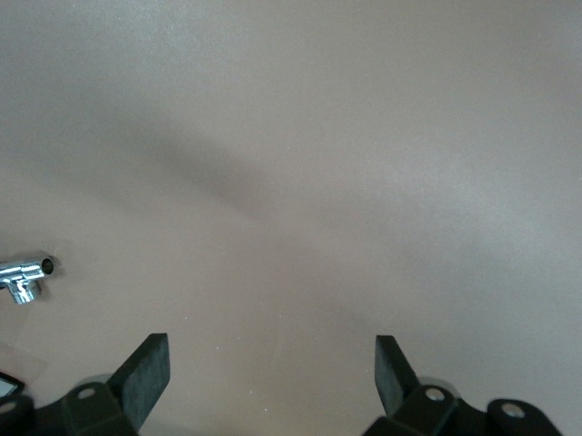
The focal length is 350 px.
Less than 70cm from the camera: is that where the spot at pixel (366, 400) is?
Yes
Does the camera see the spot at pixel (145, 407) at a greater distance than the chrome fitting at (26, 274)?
No
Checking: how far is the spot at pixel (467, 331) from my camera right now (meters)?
~0.33m
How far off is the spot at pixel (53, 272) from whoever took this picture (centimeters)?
~32cm
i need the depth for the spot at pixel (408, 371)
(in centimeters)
~12cm
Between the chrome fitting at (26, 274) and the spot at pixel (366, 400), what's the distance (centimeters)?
~33cm
